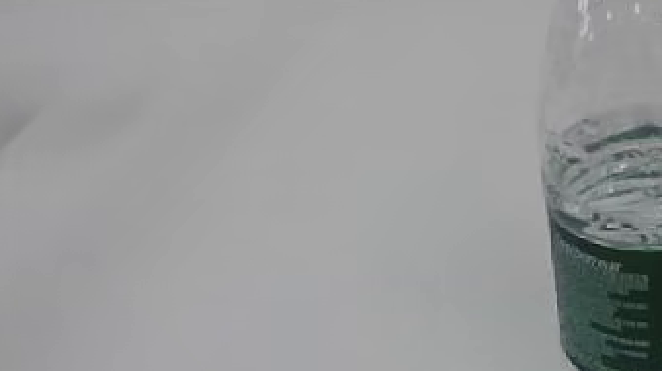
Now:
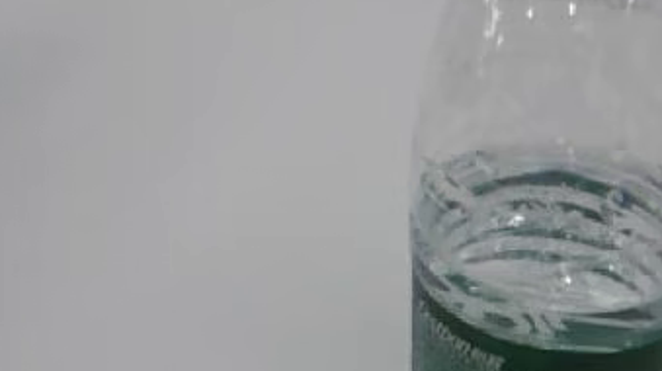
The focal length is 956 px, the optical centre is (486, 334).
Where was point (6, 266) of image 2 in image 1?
[239, 264]
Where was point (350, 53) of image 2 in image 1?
[468, 58]
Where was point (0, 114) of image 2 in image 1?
[206, 151]
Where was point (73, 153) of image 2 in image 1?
[267, 173]
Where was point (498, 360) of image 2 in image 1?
[617, 265]
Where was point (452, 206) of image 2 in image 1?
[572, 162]
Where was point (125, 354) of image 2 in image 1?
[338, 316]
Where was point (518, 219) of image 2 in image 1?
[623, 167]
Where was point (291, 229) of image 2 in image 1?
[444, 208]
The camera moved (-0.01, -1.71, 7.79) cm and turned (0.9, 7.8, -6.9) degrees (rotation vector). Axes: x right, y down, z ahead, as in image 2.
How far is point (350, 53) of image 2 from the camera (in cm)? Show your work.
Match in image 1: (468, 58)
Lens distortion: small
Corrected for the turn = (468, 58) rotated by (-0.9, -7.8, 6.9) degrees = (370, 64)
Disparity in x = 370 - 350 = 20 px
Pixels from centre = 370 - 486 = -116 px
Depth = (focal length * move right - pixels from centre * move ahead) / disparity = (956 * (-0.01) - (-116) * 7.79) / 20 = (-9.56 - (-903.64)) / 20 = 894.08 / 20 = 44.7 cm
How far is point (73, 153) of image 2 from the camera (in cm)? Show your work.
Match in image 1: (267, 173)
Lens distortion: small
Corrected for the turn = (267, 173) rotated by (-0.9, -7.8, 6.9) degrees = (147, 148)
Disparity in x = 147 - 73 = 74 px
Pixels from centre = 147 - 486 = -339 px
Depth = (focal length * move right - pixels from centre * move ahead) / disparity = (956 * (-0.01) - (-339) * 7.79) / 74 = (-9.56 - (-2640.81)) / 74 = 2631.25 / 74 = 35.6 cm
